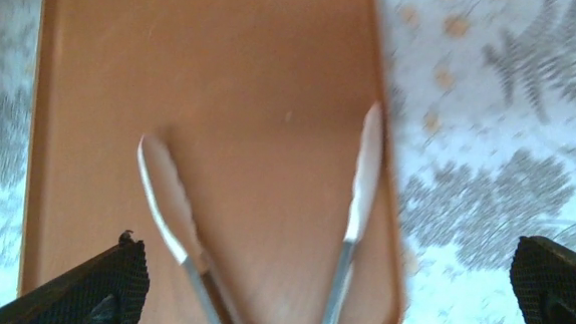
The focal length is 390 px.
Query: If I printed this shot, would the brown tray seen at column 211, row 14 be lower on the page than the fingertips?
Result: No.
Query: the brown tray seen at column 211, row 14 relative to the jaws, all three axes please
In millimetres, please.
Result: About 91 millimetres to the left, 13 millimetres up and 245 millimetres forward.
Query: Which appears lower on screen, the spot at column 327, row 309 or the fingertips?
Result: The spot at column 327, row 309 is lower in the picture.
